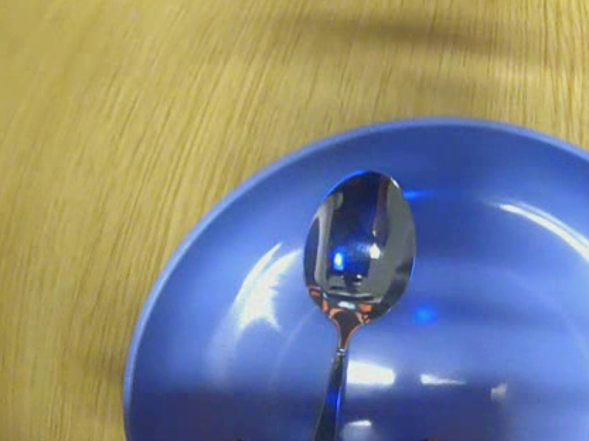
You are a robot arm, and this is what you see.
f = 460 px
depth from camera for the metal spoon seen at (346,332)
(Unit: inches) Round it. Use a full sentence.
Looking through the camera, the metal spoon seen at (346,332) is about 6 inches away.

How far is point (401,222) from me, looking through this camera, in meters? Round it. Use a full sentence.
Looking through the camera, point (401,222) is about 0.15 meters away.

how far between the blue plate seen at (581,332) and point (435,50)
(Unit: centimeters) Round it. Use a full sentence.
The 3D distance between the blue plate seen at (581,332) and point (435,50) comes to 15 centimeters.

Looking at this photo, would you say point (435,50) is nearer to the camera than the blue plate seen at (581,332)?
no

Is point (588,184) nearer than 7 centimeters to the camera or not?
no

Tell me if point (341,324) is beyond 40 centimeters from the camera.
no

